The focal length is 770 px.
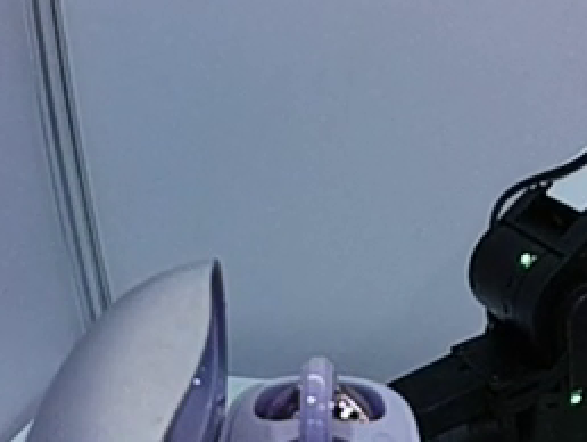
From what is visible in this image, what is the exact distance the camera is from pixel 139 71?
0.828 metres

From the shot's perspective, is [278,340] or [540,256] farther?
[278,340]

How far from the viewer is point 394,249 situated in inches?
32.24

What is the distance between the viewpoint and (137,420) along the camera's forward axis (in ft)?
0.232

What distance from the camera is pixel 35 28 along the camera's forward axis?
2.689ft

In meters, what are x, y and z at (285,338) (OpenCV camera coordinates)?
(-0.009, 0.136, 0.892)

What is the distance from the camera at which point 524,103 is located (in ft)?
2.395

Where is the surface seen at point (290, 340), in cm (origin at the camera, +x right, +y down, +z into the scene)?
(-0.4, 13.8, 89.2)

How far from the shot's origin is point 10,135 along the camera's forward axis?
791mm

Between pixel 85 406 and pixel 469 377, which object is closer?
pixel 85 406

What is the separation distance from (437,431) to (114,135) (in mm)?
594

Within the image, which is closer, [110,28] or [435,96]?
[435,96]

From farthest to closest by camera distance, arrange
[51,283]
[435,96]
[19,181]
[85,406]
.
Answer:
[51,283] > [19,181] > [435,96] > [85,406]

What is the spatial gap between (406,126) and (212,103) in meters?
0.207

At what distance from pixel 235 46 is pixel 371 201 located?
21.5cm

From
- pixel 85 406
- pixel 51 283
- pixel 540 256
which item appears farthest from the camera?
pixel 51 283

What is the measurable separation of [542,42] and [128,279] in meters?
0.547

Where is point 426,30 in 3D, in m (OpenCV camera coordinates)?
(0.129, -0.185, 0.732)

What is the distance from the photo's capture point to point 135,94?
0.839m

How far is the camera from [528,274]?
372 mm

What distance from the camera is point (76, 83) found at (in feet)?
2.804

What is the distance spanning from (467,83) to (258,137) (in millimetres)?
227

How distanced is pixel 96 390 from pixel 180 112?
0.776 metres
